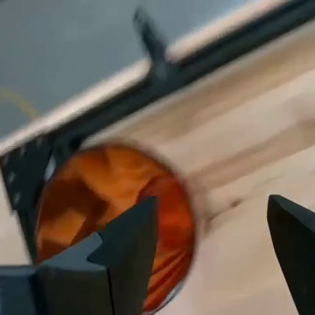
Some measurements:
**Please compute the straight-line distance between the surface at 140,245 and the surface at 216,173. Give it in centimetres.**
approx. 18.4cm

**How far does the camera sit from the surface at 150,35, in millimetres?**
approx. 267mm

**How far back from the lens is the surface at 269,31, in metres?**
approx. 0.242m

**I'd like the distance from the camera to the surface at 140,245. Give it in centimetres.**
approx. 7.9cm

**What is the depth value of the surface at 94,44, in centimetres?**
approx. 141.1cm

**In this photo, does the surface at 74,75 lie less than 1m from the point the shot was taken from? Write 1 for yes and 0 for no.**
0

